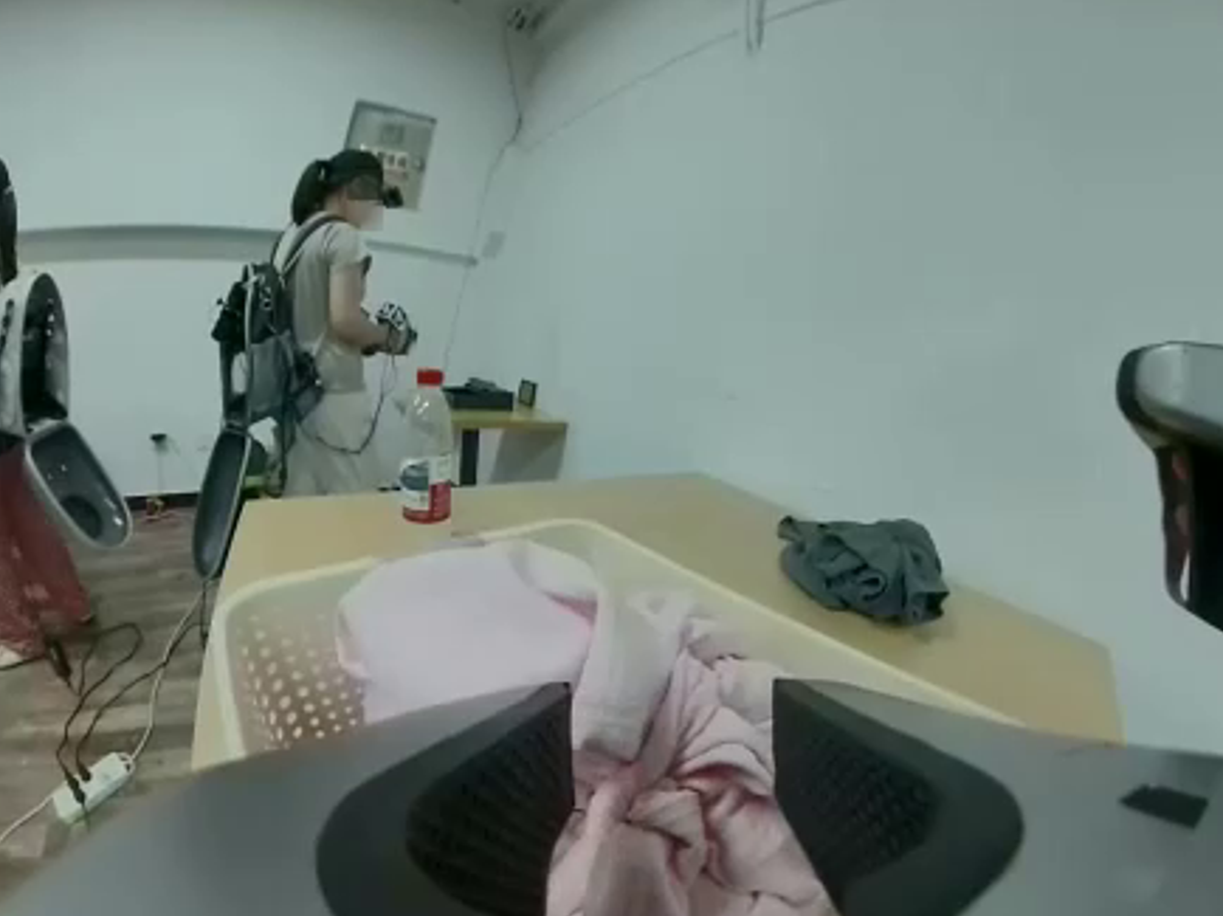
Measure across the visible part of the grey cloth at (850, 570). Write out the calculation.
True span ≈ 22.5 cm
Edges: (783, 569), (938, 573)
Span in pixels = √((938 - 783)² + (573 - 569)²) = 155 px
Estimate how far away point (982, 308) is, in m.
0.694
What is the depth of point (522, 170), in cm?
206.6
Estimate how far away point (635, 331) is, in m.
1.438
